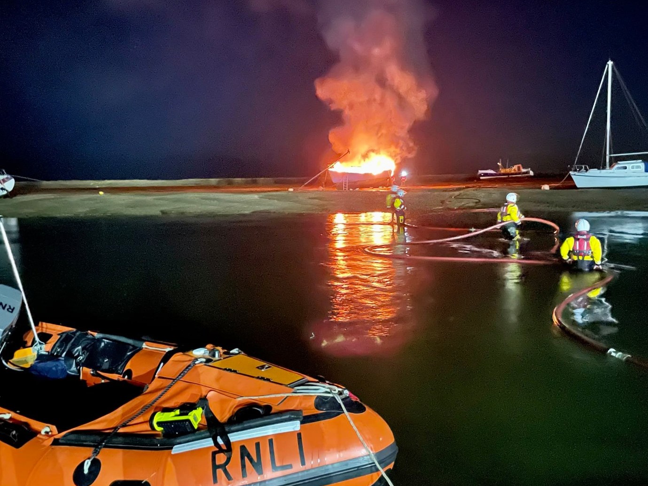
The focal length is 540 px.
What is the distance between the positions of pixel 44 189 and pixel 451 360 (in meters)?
50.2

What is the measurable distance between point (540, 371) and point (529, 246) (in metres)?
9.11

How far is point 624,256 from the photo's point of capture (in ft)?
41.2

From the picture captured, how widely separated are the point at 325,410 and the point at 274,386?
495mm

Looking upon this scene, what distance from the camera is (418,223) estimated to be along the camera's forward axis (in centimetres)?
2069

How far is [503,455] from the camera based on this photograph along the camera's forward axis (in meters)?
4.24

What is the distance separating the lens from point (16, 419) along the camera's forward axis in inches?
156

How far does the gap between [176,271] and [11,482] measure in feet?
30.5

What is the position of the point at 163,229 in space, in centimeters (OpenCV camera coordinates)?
(-634, -53, 2175)

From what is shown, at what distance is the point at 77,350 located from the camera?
539cm

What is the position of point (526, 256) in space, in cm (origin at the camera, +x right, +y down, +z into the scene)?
(488, 32, 1269)

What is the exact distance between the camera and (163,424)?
3.60 metres

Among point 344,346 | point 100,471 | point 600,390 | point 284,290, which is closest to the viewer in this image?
point 100,471

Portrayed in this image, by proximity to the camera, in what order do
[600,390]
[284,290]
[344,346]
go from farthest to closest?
[284,290], [344,346], [600,390]

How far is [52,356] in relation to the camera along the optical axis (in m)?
5.38

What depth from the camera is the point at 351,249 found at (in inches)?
570

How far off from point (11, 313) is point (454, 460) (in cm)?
456

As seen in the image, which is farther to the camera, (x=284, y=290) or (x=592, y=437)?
(x=284, y=290)

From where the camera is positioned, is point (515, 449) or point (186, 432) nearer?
point (186, 432)

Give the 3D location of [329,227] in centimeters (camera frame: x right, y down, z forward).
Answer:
(22, -56, 2018)

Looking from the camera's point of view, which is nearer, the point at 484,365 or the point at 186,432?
the point at 186,432

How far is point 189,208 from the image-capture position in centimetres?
3004

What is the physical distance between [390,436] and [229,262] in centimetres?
1037
